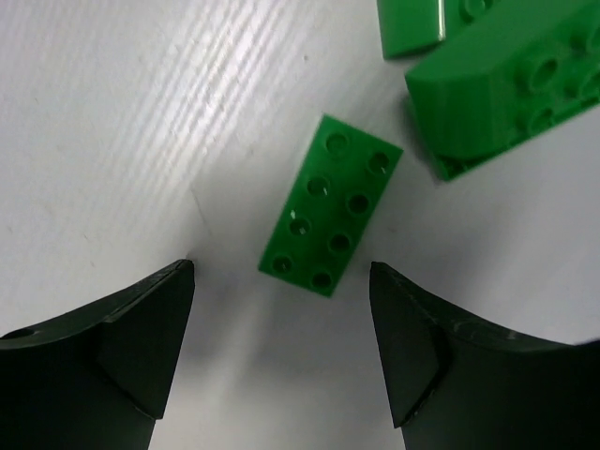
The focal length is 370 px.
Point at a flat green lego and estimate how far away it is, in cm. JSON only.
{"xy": [330, 218], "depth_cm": 13.5}
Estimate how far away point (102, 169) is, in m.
0.140
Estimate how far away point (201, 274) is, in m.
0.152
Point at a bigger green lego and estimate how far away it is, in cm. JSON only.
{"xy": [512, 85], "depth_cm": 9.4}
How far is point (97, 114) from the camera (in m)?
0.134
